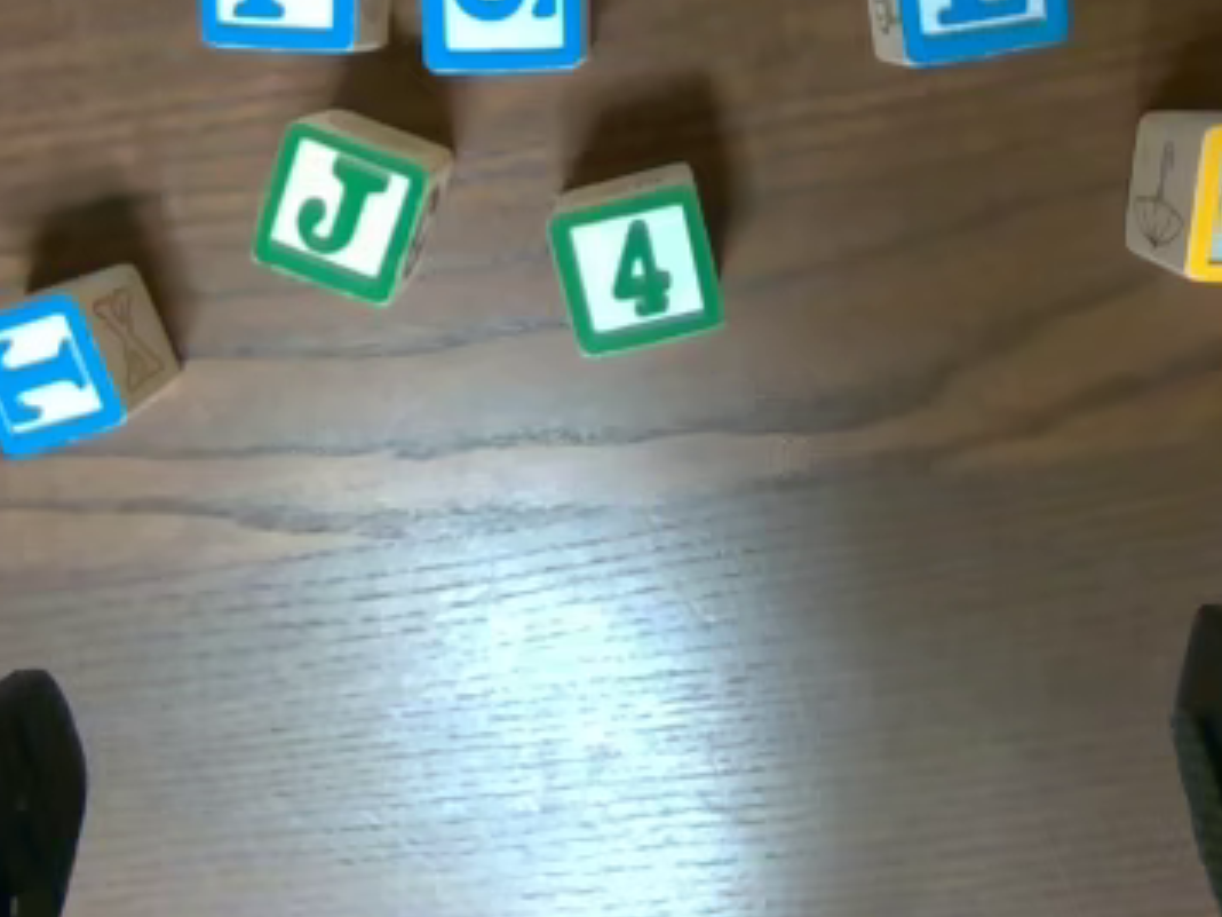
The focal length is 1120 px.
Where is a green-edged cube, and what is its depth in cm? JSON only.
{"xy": [362, 176], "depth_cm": 21.9}
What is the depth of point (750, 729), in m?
0.28
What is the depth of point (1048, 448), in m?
0.26
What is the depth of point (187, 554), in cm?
27.7
